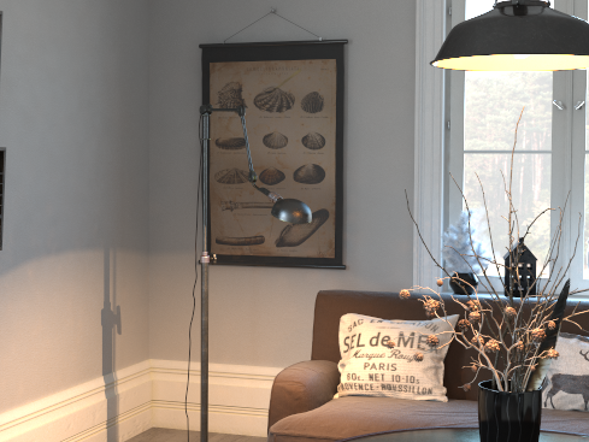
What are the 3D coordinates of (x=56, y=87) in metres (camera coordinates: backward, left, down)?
(-4.76, 1.06, -0.60)

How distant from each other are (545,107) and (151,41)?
81.3 inches

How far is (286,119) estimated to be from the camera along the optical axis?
17.6 feet

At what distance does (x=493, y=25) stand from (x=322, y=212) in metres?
2.60

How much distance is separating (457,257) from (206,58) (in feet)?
5.36

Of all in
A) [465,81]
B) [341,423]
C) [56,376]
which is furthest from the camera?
[465,81]

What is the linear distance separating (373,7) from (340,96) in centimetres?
46

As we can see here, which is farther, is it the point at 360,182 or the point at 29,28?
the point at 360,182

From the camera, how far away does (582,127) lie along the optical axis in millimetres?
4979

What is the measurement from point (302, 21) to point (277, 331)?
1578 millimetres

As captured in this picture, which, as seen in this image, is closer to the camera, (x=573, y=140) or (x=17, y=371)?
(x=17, y=371)

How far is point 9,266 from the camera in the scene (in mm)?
4443

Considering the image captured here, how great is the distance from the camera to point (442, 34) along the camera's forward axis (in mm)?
5116

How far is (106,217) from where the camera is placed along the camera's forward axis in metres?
5.22

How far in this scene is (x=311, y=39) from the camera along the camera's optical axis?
534cm

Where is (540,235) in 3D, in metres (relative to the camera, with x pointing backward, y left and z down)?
(-5.07, -1.17, 0.07)

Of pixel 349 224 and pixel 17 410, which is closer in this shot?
pixel 17 410

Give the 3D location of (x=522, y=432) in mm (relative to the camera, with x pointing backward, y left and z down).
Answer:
(-2950, -628, 585)

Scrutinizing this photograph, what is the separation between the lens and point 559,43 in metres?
2.74

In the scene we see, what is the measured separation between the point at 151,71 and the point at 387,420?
2.49 m

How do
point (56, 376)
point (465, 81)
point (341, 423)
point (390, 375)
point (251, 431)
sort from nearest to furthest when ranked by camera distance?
point (341, 423)
point (390, 375)
point (56, 376)
point (465, 81)
point (251, 431)

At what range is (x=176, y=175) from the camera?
5606mm

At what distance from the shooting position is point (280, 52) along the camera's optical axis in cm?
535
